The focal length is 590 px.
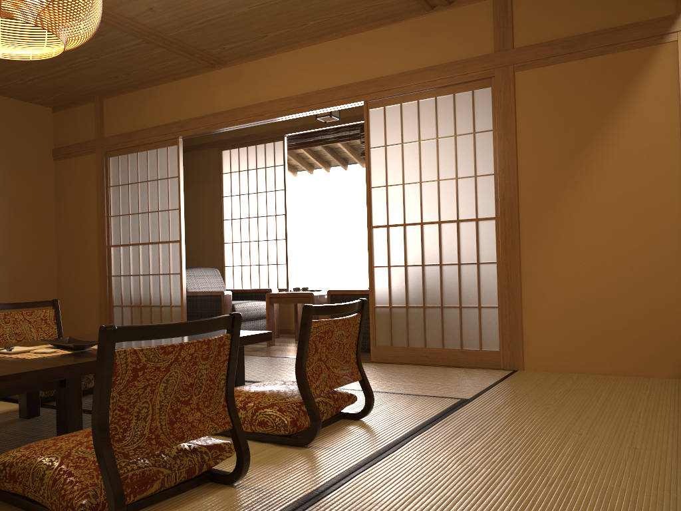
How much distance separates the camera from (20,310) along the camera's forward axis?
5878 mm

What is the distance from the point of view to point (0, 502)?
1773mm

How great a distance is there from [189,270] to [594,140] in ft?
13.4

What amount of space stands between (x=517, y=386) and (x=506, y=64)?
6.77 feet

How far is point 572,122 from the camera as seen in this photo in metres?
3.66

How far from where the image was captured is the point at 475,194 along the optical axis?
13.1 ft

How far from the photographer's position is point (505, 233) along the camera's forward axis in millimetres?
3861

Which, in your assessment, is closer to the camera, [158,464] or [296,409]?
[158,464]

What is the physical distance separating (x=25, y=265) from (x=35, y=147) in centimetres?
122

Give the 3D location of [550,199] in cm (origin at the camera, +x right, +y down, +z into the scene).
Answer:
(133, -43, 373)

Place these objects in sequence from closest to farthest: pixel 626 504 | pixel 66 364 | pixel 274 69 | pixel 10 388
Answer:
pixel 626 504
pixel 10 388
pixel 66 364
pixel 274 69

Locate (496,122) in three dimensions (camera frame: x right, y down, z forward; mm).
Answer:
(1028, -953, 3888)

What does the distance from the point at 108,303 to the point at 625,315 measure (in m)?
4.61

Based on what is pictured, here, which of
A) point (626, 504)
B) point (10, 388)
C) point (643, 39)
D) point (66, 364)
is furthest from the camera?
point (643, 39)

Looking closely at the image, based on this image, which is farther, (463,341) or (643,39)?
(463,341)

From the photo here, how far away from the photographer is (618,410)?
8.81ft

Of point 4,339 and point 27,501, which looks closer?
point 27,501

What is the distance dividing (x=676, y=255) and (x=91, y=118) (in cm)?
532

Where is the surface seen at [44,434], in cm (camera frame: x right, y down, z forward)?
(-128, 72, 255)

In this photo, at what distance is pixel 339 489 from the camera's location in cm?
180

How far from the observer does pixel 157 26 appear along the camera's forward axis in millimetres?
4295

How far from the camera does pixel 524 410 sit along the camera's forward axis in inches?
108

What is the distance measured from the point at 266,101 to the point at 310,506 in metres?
3.78
